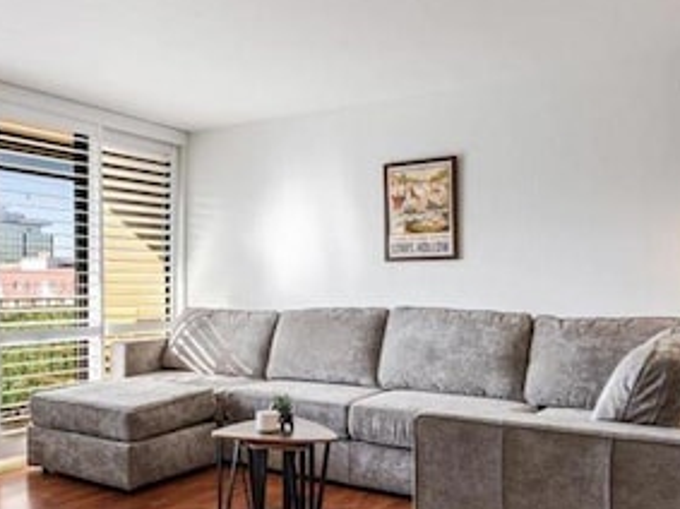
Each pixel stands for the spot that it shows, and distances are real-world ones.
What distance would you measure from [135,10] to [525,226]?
2630 mm

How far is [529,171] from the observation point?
4.54 meters

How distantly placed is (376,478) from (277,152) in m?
2.65

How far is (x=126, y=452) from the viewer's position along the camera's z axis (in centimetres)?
367

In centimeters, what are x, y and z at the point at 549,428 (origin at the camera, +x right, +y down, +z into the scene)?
(61, 52, 223)

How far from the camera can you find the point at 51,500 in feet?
11.7

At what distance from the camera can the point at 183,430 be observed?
405cm

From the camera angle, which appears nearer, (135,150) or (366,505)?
(366,505)

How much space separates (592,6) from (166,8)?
1.94m

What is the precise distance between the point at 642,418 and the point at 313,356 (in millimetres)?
2716

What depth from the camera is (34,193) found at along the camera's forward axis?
4496 mm

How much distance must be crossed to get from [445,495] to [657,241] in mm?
2438

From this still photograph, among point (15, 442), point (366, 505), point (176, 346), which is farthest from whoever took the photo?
point (176, 346)

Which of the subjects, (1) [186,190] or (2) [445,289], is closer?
(2) [445,289]

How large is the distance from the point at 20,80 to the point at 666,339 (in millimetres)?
3756

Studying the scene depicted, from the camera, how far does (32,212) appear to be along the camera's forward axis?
176 inches

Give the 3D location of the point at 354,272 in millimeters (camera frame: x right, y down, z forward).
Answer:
(79, 129, 5155)

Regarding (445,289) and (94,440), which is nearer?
(94,440)

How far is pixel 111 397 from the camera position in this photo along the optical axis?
3.93 meters

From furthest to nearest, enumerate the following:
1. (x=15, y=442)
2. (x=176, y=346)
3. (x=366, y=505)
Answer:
1. (x=176, y=346)
2. (x=15, y=442)
3. (x=366, y=505)

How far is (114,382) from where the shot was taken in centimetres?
435

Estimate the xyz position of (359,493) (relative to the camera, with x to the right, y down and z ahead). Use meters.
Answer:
(0.09, 1.28, 3.86)
